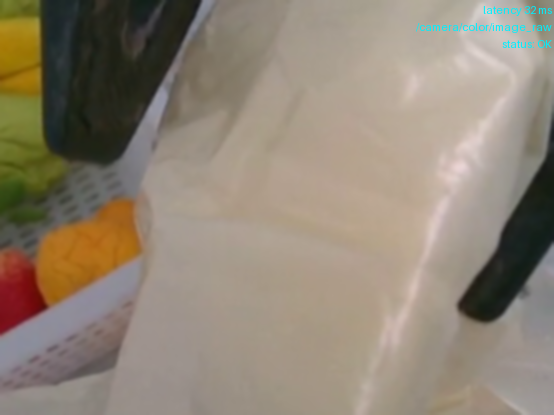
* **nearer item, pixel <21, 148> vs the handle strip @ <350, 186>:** The handle strip @ <350, 186>.
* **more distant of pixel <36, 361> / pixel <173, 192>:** Pixel <36, 361>.
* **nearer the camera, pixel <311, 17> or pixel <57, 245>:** Pixel <311, 17>.
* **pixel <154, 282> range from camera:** 7.2cm.
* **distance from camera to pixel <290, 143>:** 7.0cm.
